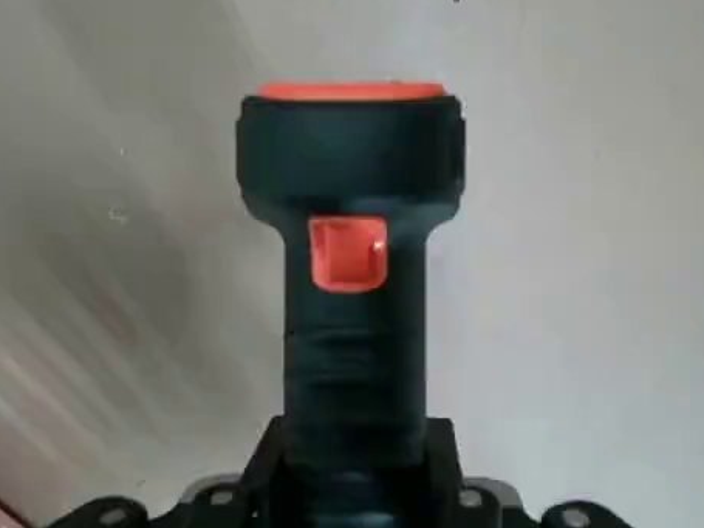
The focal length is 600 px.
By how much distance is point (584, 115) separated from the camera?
1.118ft

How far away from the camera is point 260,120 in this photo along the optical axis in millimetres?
111

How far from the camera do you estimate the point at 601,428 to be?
54.1 centimetres

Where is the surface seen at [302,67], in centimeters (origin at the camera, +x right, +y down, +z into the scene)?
(-2.5, -10.1, 30.8)

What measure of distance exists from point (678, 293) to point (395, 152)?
0.42 meters

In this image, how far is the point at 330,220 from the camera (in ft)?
0.36

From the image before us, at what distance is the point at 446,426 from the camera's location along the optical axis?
14.5 centimetres

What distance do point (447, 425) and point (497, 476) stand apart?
0.47 metres

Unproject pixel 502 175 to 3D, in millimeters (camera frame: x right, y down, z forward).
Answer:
(92, -54, 361)

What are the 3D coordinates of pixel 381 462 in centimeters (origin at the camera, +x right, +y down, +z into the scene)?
(0.6, 4.0, 12.2)

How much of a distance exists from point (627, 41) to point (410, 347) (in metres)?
0.28

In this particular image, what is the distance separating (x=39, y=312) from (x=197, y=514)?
1.079 feet

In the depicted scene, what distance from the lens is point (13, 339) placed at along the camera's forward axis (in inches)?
15.75

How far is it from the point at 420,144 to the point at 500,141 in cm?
25.4

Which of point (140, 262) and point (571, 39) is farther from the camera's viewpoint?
point (140, 262)

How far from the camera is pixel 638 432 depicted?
0.56 meters

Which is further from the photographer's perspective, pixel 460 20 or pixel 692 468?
pixel 692 468

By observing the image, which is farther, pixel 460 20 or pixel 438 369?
pixel 438 369

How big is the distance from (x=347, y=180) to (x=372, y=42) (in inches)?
8.67

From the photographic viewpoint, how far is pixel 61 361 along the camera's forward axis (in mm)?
416

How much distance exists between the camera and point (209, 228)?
364 millimetres

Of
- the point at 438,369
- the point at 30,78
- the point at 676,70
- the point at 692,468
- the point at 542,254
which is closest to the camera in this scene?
the point at 30,78

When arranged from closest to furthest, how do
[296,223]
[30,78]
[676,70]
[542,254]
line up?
[296,223]
[30,78]
[676,70]
[542,254]
